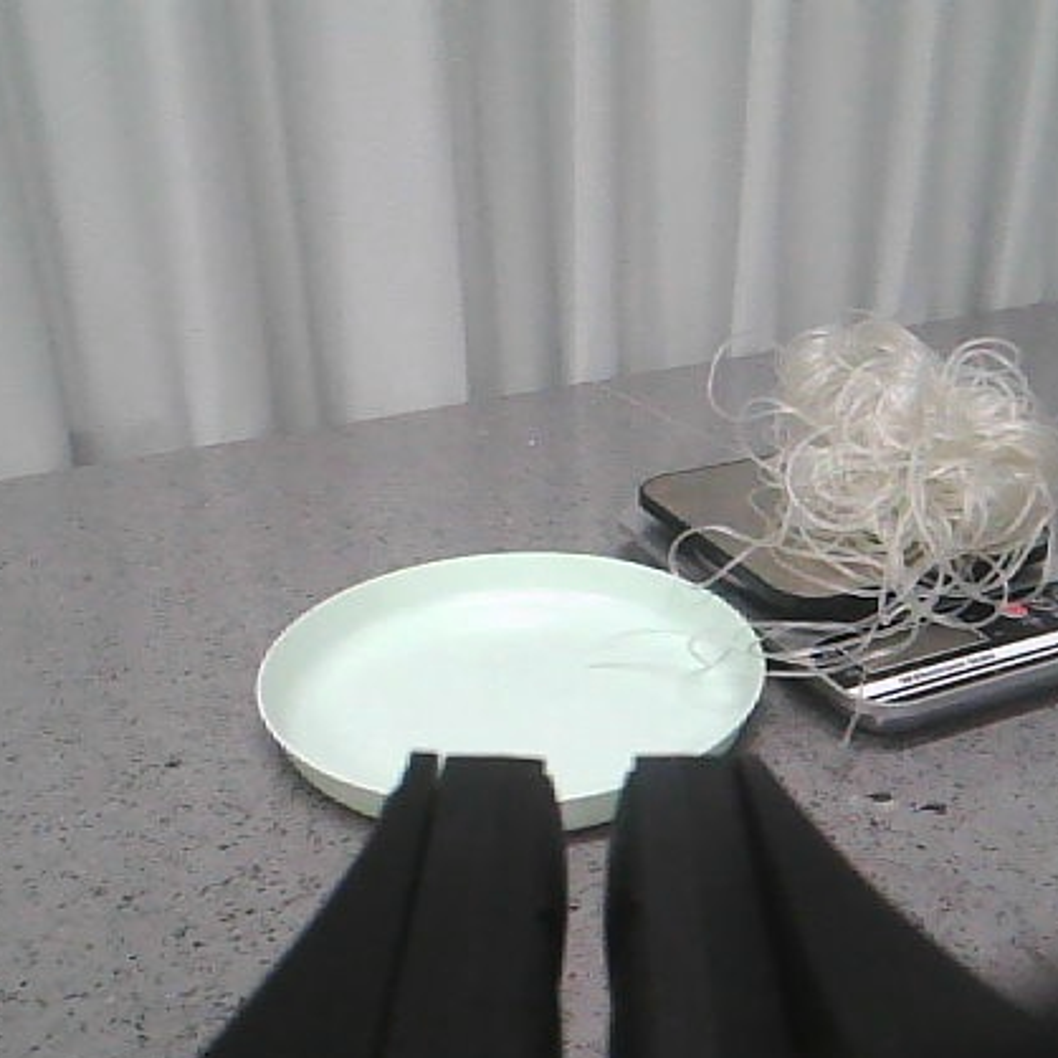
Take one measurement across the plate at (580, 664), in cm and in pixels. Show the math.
Real size ≈ 18.3 cm
Edges: (260, 670), (755, 701)
Size in the image = √((755 - 260)² + (701 - 670)²) = 496 px
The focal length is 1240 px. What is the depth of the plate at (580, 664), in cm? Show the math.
Distance = focal length × real size / size in the image = 1240 × 18.3 / 496 = 45.8 cm
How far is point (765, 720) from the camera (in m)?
0.453
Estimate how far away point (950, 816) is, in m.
0.400
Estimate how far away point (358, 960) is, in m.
0.081
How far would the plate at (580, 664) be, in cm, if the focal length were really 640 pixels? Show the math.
Distance = focal length × real size / size in the image = 640 × 18.3 / 496 = 23.6 cm
